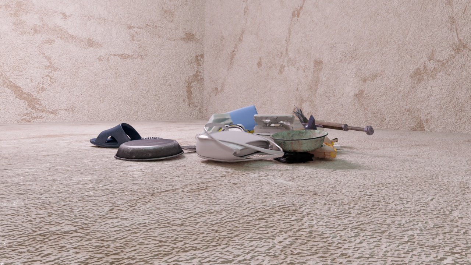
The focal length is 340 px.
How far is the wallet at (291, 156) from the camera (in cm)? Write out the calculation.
Opposite edges: (273, 158), (313, 159)
Real size parallel to the image plane ≈ 11.0 cm
Size in the image = sqrt((313 - 273)^2 + (159 - 158)^2) = 40 px
Distance from the camera = focal length * real size / size in the image = 340 * 11.0 / 40 = 93.5 cm
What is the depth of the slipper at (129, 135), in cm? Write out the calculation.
Opposite edges: (90, 142), (161, 138)
Real size parallel to the image plane ≈ 24.0 cm
Size in the image = sqrt((161 - 90)^2 + (142 - 138)^2) = 71 px
Distance from the camera = focal length * real size / size in the image = 340 * 24.0 / 71 = 114.9 cm
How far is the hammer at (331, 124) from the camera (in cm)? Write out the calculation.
Opposite edges: (293, 112), (373, 133)
Real size parallel to the image plane ≈ 28.3 cm
Size in the image = sqrt((373 - 293)^2 + (133 - 112)^2) = 83 px
Distance from the camera = focal length * real size / size in the image = 340 * 28.3 / 83 = 115.9 cm
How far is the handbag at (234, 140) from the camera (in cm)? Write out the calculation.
Opposite edges: (196, 140), (282, 149)
Real size parallel to the image plane ≈ 23.0 cm
Size in the image = sqrt((282 - 196)^2 + (149 - 140)^2) = 86 px
Distance from the camera = focal length * real size / size in the image = 340 * 23.0 / 86 = 90.9 cm
